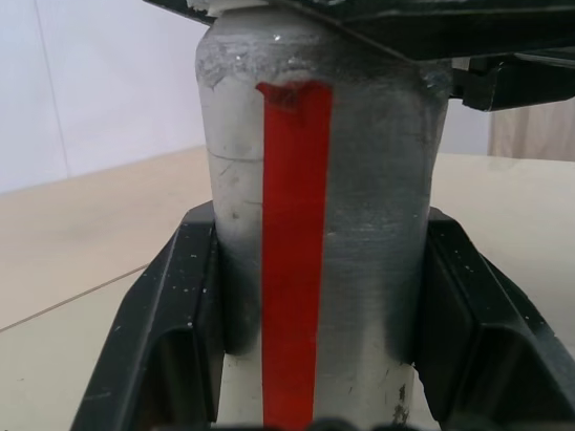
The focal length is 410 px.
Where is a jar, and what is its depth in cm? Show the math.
Location: (294, 248)
Edges: (215, 210), (424, 237)
Span in the image = sqrt((424 - 215)^2 + (237 - 210)^2) = 211 px
Real span: about 3.6 cm
Depth = focal length * real span / span in the image = 410 * 3.6 / 211 = 7.0 cm
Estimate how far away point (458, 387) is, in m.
0.06
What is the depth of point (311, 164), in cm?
6.0
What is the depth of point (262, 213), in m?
0.06
